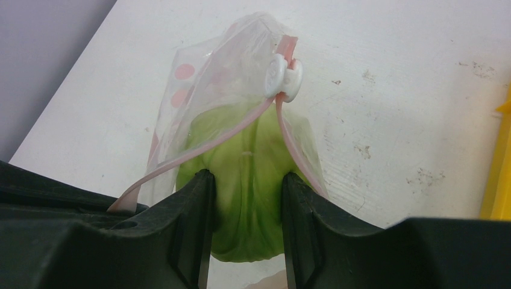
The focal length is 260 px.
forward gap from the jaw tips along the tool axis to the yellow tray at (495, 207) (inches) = 0.6
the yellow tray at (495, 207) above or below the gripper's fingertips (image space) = below
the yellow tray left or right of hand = right
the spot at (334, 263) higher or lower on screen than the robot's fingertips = lower
